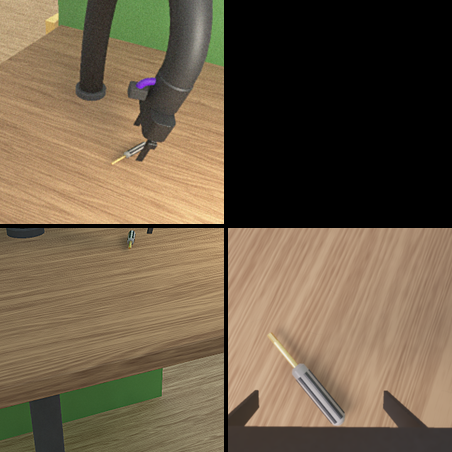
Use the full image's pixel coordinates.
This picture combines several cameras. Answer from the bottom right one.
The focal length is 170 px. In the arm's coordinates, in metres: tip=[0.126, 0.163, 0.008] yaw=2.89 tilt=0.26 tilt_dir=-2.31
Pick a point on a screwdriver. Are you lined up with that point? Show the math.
Screwdriver: pixel (313, 387)
Where the gripper would land: (318, 395)
Offset right in the image ≈ -0.005 m
Offset up in the image ≈ 0.008 m
Image right, in the arm's axes = (cos(yaw), sin(yaw)) = (cos(2.89), sin(2.89)) = (-0.969, 0.249)
Image up, in the arm's axes = (-sin(yaw), cos(yaw)) = (-0.249, -0.969)
Move = offset right × image right + offset up × image up = -0.005 × (-0.969, 0.249) + 0.008 × (-0.249, -0.969) = (0.003, -0.009) m
New position = tip + move = (0.126, 0.163) + (0.003, -0.009) = (0.129, 0.154) m
Distance to move = √(0.003² + (-0.009)²) = 0.009 m
Lined up (within 0.02 m)? 0.009 < 0.02, so yes
